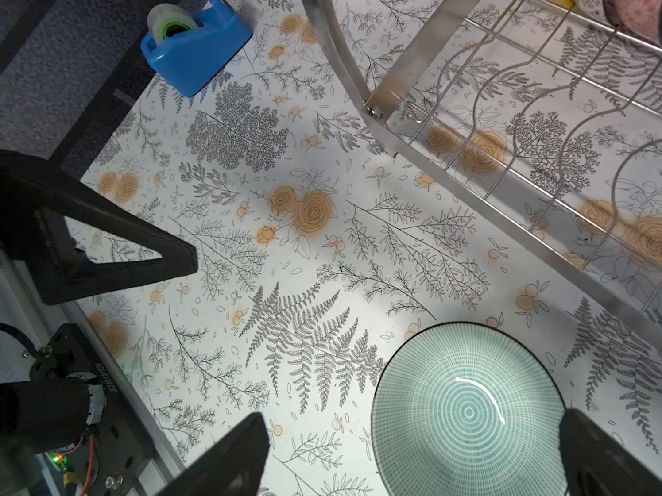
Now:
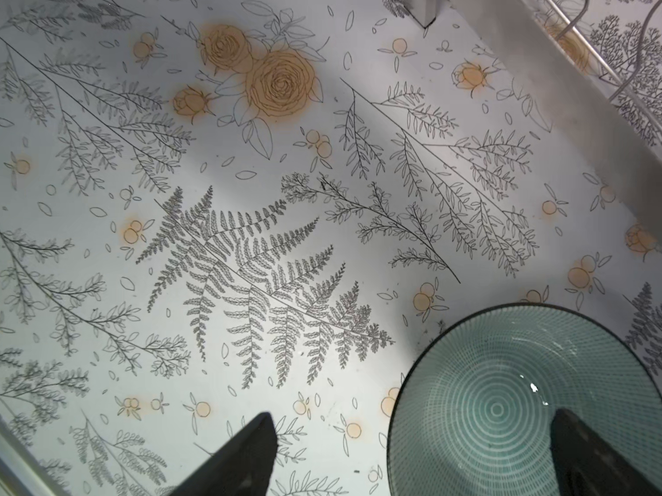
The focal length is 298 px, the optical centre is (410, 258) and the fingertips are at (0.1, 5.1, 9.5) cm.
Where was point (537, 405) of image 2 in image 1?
[498, 407]
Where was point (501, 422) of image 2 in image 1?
[473, 422]
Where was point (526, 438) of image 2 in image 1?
[493, 434]
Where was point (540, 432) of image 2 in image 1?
[503, 428]
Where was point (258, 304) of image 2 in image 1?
[307, 353]
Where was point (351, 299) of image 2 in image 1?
[363, 342]
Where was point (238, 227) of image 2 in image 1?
[293, 305]
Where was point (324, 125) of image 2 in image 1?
[339, 231]
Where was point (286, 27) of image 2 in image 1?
[314, 179]
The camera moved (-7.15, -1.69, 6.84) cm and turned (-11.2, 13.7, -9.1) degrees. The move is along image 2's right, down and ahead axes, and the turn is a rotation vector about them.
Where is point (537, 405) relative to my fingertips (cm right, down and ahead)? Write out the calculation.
Match in image 1: (498, 407)
Lens distortion: small
Corrected for the turn = (498, 407) rotated by (11.2, -13.7, 9.1) degrees = (403, 342)
Disparity in x = 403 - 537 = -134 px
Pixels from centre = 403 - 410 = -7 px
Depth = (focal length × move right - pixels from centre × move ahead) / disparity = (298 × (-7.15) - (-7) × 6.84) / (-134) = (-2130.7 - (-47.88)) / (-134) = -2082.82 / (-134) = 15.5 cm
Right of the camera ≈ 6.6 cm
Down from the camera ≈ 7.2 cm
Offset = (right, down, depth) - fingertips = (6.6, 7.2, 15.5) - (0.1, 5.1, 9.5) = (6.5, 2.1, 6.0) cm
Between the fingers? no
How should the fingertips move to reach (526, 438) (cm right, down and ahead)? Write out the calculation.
Match in image 1: (493, 434)
Lens distortion: small
Corrected for the turn = (493, 434) rotated by (11.2, -13.7, 9.1) degrees = (395, 364)
Disparity in x = 395 - 526 = -131 px
Pixels from centre = 395 - 410 = -15 px
Depth = (focal length × move right - pixels from centre × move ahead) / disparity = (298 × (-7.15) - (-15) × 6.84) / (-131) = (-2130.7 - (-102.6)) / (-131) = -2028.1 / (-131) = 15.5 cm
Right of the camera ≈ 6.0 cm
Down from the camera ≈ 8.8 cm
Offset = (right, down, depth) - fingertips = (6.0, 8.8, 15.5) - (0.1, 5.1, 9.5) = (5.9, 3.7, 6.0) cm
Between the fingers? no
